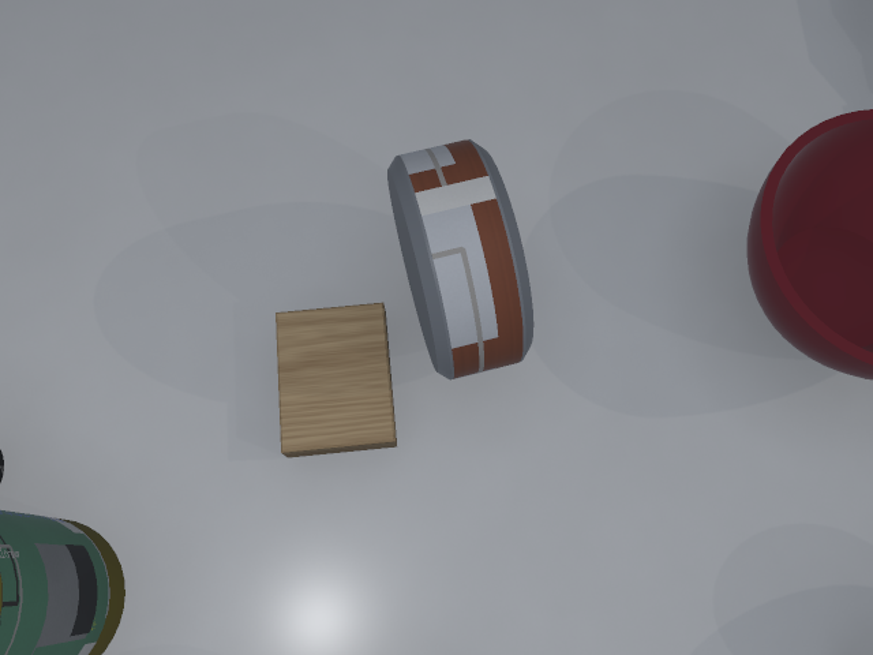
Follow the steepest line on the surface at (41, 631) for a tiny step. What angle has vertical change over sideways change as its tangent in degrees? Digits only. 90
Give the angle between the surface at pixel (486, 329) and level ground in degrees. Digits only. 57
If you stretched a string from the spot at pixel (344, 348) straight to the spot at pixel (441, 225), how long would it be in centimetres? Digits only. 8.2
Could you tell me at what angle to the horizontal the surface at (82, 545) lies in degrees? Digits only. 90
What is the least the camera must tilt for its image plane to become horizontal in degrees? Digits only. 17
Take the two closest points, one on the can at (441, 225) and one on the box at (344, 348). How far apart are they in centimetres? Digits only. 1.2
